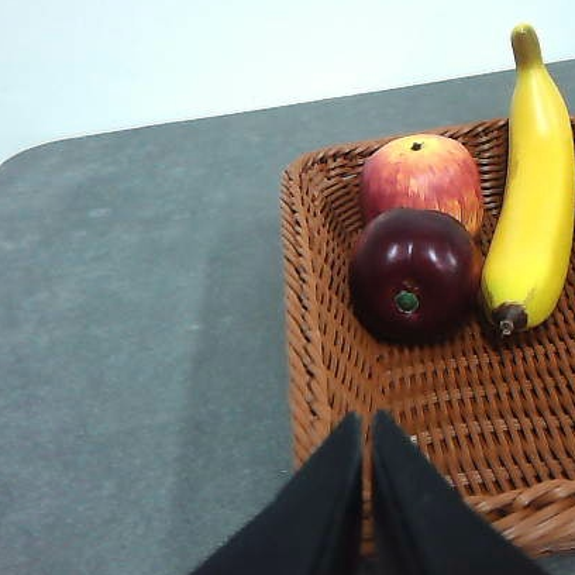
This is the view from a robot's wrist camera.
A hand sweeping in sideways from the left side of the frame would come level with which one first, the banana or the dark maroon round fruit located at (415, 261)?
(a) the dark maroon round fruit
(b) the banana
a
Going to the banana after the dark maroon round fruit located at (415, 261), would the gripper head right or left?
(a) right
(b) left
a
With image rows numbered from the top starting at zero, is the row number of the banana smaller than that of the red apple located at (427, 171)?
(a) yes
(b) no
b
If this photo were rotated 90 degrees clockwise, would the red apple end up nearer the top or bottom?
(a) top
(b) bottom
b
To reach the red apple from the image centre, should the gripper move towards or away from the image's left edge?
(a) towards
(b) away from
b
